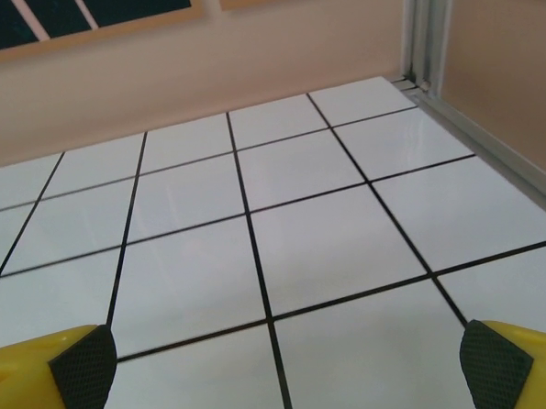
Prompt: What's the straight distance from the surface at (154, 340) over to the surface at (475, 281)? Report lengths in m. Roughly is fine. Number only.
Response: 0.19

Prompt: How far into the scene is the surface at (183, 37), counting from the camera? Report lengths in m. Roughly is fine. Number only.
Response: 0.41

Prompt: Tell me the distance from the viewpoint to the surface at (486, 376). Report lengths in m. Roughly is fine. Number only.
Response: 0.08

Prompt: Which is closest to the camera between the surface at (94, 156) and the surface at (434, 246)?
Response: surface at (434, 246)

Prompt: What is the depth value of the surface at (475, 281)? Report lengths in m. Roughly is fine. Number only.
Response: 0.21

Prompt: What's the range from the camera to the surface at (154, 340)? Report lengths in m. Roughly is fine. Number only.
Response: 0.21

